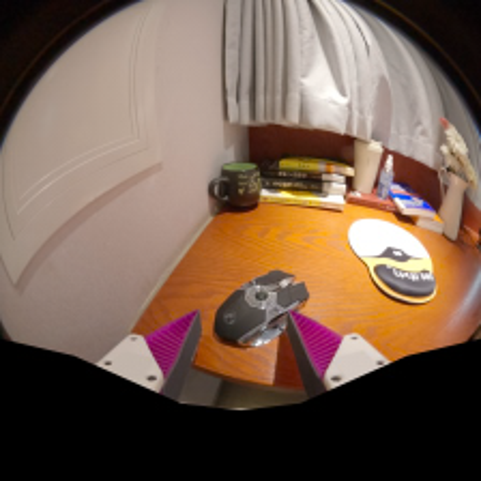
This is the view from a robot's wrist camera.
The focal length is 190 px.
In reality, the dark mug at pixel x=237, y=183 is 10.5 cm wide.
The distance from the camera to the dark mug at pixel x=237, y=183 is 37.9 cm.
